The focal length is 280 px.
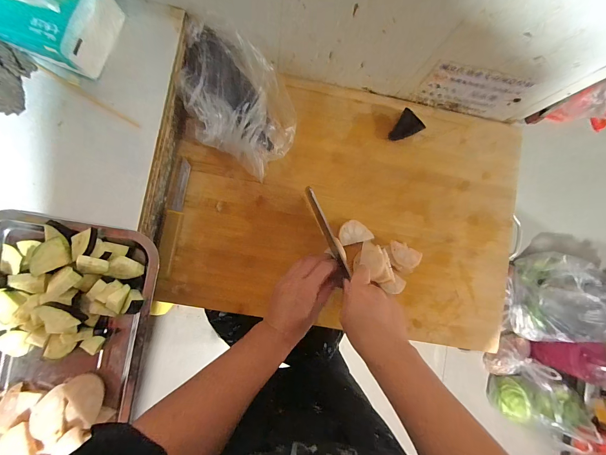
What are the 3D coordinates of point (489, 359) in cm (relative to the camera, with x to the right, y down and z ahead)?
(74.8, 53.1, 114.9)

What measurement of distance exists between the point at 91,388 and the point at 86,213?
8.29 inches

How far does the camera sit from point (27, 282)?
0.998 ft

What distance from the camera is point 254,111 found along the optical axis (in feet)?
1.280

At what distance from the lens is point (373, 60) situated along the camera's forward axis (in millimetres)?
402

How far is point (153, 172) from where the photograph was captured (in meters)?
0.357

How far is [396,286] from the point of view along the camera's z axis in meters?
0.443

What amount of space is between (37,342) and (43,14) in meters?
0.351

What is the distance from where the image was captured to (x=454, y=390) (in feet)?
3.817

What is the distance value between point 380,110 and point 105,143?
0.404 m

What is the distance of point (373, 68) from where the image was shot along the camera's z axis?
0.417 metres

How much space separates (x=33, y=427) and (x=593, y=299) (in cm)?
144.2

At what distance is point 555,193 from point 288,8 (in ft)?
5.134

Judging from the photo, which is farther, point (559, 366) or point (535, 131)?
point (535, 131)

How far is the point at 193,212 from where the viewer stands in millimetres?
428

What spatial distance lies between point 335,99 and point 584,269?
117.3cm

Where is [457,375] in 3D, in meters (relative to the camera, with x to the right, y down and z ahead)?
(0.632, 0.607, 1.173)

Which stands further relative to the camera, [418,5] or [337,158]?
[337,158]

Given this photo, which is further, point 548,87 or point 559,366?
point 559,366

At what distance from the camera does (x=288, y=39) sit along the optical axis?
0.384 meters

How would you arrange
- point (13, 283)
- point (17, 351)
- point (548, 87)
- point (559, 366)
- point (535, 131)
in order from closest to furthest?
point (13, 283) < point (17, 351) < point (548, 87) < point (559, 366) < point (535, 131)

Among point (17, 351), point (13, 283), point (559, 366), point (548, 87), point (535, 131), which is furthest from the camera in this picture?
point (535, 131)

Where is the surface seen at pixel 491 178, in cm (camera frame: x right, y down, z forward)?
(31.7, -8.2, 48.4)
